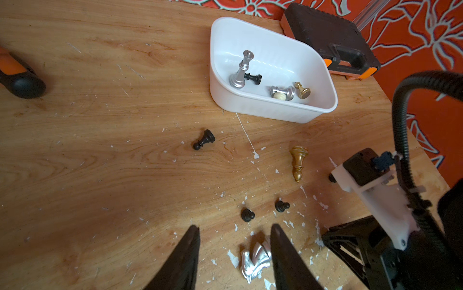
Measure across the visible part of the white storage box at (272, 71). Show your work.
Actual size: about 16.8 cm
Edges: (265, 117), (279, 34)
Size in pixels = sqrt((279 - 265)^2 + (117 - 34)^2) = 84 px
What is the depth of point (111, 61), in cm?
25.4
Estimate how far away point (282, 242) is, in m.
0.078
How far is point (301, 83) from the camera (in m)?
0.382
